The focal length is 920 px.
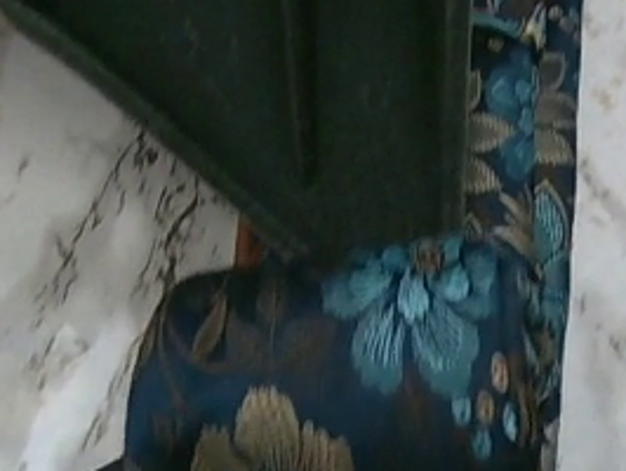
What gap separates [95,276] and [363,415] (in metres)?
0.084

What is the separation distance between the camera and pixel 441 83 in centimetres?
13.2

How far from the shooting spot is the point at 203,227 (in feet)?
0.586

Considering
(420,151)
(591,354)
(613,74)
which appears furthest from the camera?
(613,74)

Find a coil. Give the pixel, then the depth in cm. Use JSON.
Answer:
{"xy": [340, 422], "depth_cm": 10.5}

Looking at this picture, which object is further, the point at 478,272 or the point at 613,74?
the point at 613,74

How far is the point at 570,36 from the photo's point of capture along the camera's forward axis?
7.37 inches

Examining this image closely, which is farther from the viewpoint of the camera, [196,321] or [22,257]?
[22,257]

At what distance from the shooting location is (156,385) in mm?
112

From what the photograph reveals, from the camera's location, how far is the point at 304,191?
0.136 meters

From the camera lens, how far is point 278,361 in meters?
0.109

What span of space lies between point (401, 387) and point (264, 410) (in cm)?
1.6

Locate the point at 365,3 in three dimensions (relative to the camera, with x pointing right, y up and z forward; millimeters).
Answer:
(8, 31, 132)

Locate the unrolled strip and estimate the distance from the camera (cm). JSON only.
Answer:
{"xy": [530, 17], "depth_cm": 17.8}

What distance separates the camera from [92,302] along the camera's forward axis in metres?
0.173

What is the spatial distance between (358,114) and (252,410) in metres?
0.048

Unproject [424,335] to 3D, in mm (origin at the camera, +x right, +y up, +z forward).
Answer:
(13, -12, 108)

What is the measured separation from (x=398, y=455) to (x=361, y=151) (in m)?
0.048

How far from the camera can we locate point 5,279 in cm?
17.6
